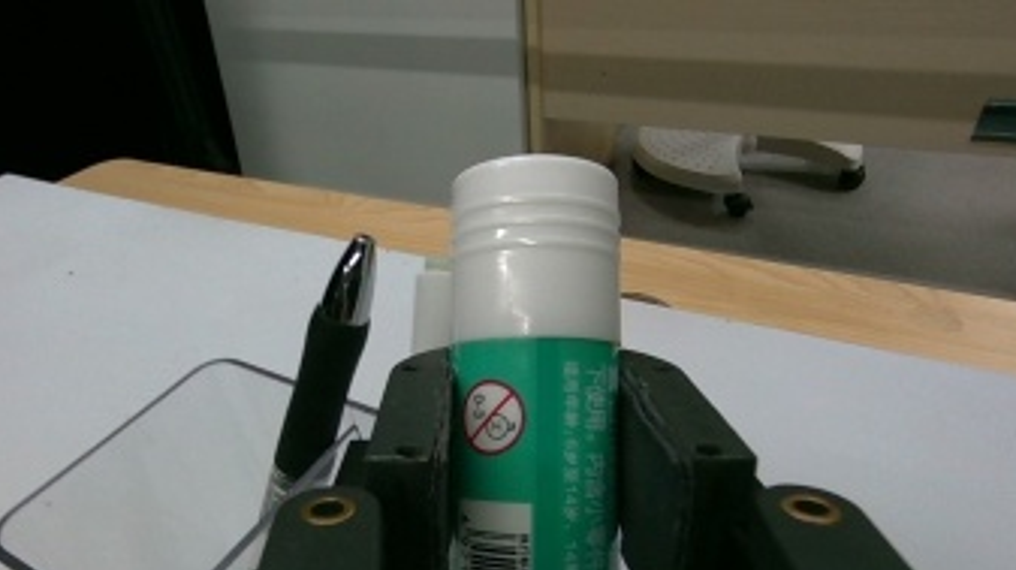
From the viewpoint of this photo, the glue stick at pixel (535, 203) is 8 cm away.
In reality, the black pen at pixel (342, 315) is 1 cm wide.
